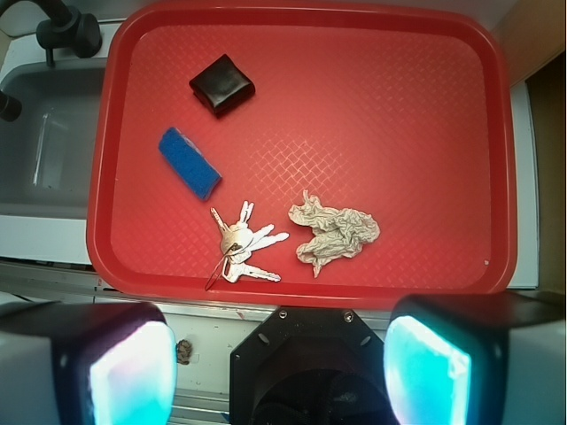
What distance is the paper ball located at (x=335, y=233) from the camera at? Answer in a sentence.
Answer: The distance between the lens and the paper ball located at (x=335, y=233) is 10.2 inches.
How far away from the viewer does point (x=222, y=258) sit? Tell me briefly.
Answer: The picture puts point (x=222, y=258) at a depth of 11.1 inches.
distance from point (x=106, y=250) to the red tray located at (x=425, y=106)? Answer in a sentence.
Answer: The direct distance between point (x=106, y=250) and the red tray located at (x=425, y=106) works out to 13.9 inches.
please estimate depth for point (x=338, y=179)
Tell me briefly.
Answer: The distance from the camera to point (x=338, y=179) is 11.2 inches.
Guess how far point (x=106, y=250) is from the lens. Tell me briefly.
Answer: From the lens, point (x=106, y=250) is about 11.3 inches away.
